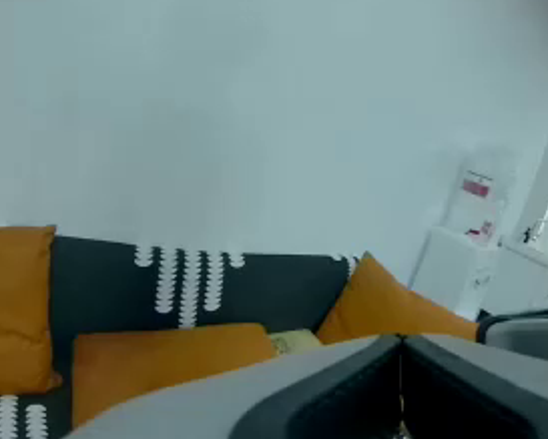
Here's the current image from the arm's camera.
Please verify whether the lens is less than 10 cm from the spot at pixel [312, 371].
yes

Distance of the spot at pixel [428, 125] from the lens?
114.4 cm

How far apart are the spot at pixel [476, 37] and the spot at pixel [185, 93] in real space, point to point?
129.9 cm

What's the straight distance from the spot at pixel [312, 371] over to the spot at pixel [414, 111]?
124.0 cm

